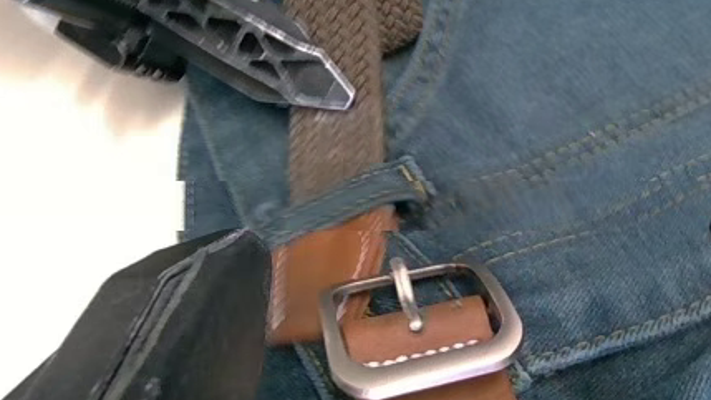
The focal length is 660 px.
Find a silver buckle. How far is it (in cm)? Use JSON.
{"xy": [373, 384], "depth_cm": 12.7}
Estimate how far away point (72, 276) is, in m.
0.212
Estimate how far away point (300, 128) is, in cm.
20.7
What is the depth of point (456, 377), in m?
0.128
